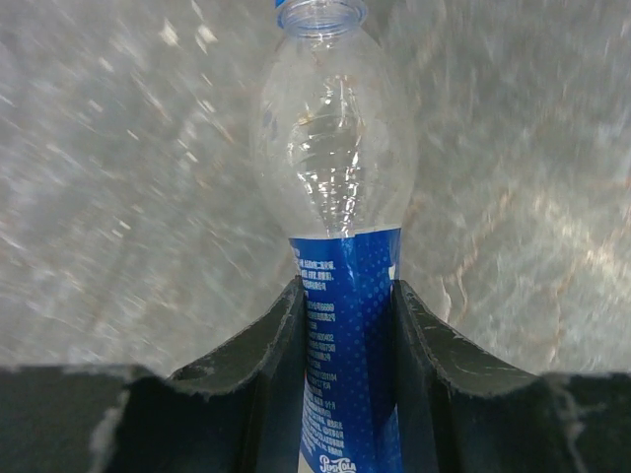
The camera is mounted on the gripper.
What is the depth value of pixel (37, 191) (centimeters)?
29.0cm.
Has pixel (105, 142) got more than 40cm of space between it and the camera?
No.
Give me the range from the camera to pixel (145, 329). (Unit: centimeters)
26.8cm.
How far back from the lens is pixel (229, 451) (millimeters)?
44mm.
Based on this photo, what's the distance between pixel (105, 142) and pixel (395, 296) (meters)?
0.229m.
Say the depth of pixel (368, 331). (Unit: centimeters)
11.8cm.
